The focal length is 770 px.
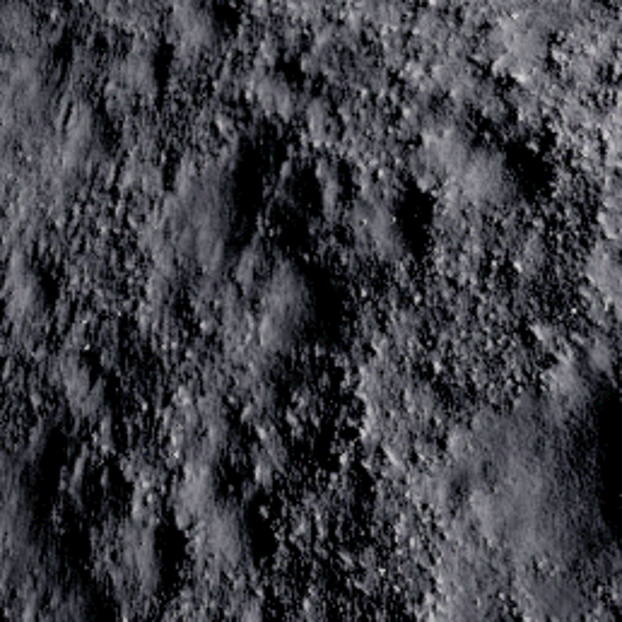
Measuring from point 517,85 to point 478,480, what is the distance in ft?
11.4

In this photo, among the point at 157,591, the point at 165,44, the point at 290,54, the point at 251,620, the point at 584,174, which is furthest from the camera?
the point at 165,44

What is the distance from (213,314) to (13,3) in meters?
6.88

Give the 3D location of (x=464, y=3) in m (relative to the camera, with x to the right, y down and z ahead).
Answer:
(1.48, -3.08, 7.87)

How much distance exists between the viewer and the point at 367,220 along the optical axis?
7851mm

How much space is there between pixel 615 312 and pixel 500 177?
1.47 meters

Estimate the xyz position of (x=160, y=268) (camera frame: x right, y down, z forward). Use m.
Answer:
(-1.77, -0.49, 8.90)

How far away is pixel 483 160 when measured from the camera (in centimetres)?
746

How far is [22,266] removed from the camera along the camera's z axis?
998 cm

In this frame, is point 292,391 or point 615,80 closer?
point 615,80

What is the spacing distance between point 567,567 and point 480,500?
712 mm

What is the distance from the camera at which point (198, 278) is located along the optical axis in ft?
28.3

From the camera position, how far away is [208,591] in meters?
7.88

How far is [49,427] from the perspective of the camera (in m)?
9.19

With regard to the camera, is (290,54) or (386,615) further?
(290,54)

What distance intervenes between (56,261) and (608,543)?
6599 mm

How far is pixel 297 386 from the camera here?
7858 mm

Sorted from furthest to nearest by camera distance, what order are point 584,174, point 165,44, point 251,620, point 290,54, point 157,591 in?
point 165,44 > point 290,54 > point 157,591 > point 251,620 > point 584,174

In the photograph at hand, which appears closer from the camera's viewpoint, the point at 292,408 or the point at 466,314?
the point at 466,314

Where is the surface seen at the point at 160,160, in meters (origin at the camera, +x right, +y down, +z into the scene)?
(-1.86, -1.86, 9.23)

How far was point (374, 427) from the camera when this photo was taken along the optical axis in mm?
7457

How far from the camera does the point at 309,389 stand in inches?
307

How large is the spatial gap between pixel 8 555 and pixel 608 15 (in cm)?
851
